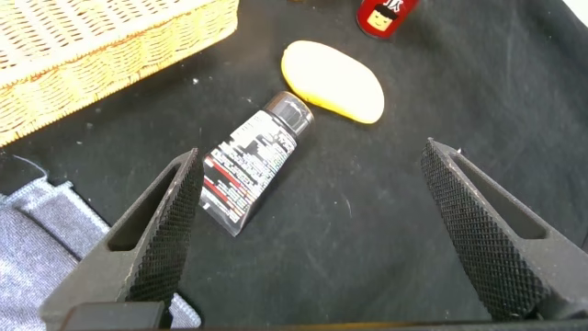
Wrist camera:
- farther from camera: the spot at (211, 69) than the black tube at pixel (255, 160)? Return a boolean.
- true
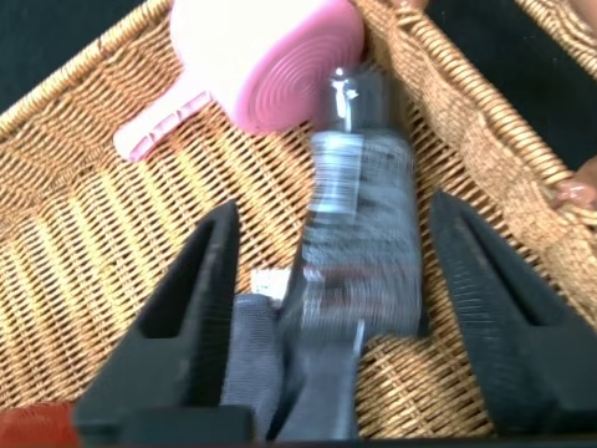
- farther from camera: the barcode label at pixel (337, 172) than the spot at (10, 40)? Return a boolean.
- false
